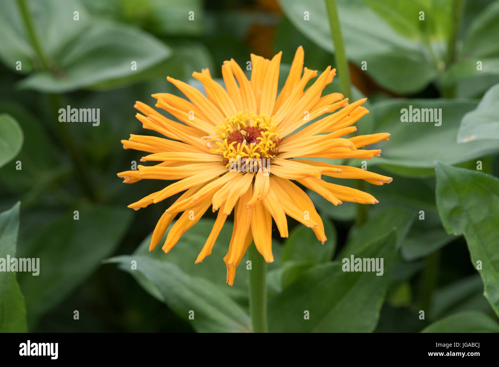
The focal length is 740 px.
Question: Which is the more distant of the flower stem near [258, 290] and point [410, 63]? Format: JSON
Answer: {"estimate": "point [410, 63]"}

Question: what is distance of point [435, 227] to the camera
Answer in inches. Format: JSON
Answer: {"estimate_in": 12.3}

Question: I'd like the distance from the camera to the zinnia flower near [255, 140]. Answer in inches. Format: JSON
Answer: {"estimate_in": 9.6}

Question: what depth is point [88, 239] at
Answer in inches. Format: JSON
Answer: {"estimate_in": 13.8}

Question: camera to point [182, 158] distance pls
Answer in inches. Format: JSON
Answer: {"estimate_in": 9.0}

Question: Distance between the flower stem near [258, 290] and the zinnia flower near [255, 140] please
Answer in inches. Format: JSON
Answer: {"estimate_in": 1.9}

